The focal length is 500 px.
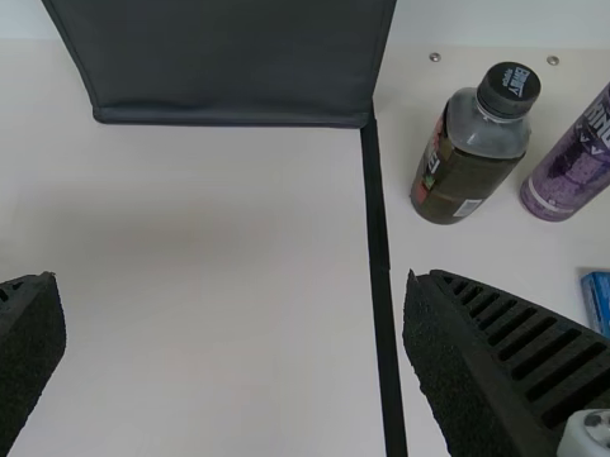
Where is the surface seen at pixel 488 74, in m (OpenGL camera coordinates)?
(0.132, 0.111, -0.375)

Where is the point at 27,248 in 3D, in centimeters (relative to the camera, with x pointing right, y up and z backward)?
(-26.7, -1.9, -45.8)

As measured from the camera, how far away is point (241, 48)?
45.2 cm

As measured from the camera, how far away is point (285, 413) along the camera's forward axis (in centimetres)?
41.0

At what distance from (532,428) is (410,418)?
37.5 centimetres

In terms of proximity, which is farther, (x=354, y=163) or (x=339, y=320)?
(x=354, y=163)

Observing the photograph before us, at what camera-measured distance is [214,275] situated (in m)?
0.461

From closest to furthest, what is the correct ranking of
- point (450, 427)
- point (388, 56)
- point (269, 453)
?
1. point (450, 427)
2. point (269, 453)
3. point (388, 56)

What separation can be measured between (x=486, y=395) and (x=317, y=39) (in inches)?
16.58

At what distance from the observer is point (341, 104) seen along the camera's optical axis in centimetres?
52.4

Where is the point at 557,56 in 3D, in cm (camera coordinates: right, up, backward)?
(30.2, 20.6, -62.7)

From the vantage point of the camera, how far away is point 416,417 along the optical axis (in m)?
0.417

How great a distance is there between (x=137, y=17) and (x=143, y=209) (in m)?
0.175

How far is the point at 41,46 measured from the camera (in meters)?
0.576

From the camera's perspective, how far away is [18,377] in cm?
8.7

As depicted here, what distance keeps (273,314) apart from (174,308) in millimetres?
90

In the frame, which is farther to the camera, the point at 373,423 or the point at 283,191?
the point at 283,191

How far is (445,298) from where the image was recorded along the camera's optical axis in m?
0.100

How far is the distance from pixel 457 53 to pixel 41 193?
19.52 inches

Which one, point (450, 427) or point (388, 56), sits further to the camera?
point (388, 56)

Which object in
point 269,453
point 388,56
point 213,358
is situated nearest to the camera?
point 269,453

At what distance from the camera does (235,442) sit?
0.396 meters

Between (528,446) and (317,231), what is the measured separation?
1.394 ft
